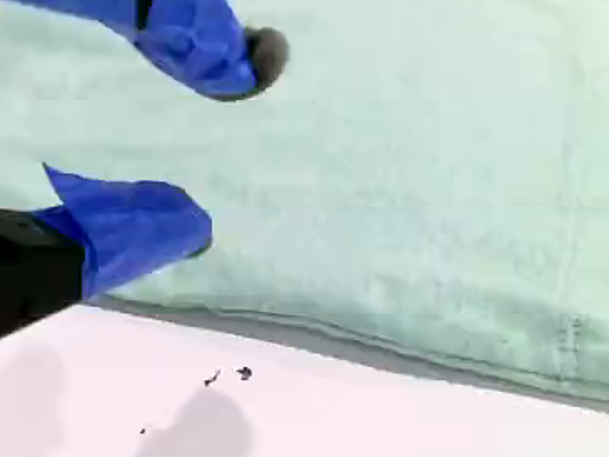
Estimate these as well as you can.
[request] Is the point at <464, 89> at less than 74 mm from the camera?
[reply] nope
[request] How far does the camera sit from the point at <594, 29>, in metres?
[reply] 0.183 m
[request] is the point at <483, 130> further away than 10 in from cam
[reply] nope
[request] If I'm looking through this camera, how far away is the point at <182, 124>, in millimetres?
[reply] 165 mm
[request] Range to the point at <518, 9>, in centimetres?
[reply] 19.3 cm
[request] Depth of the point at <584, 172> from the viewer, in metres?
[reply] 0.145 m
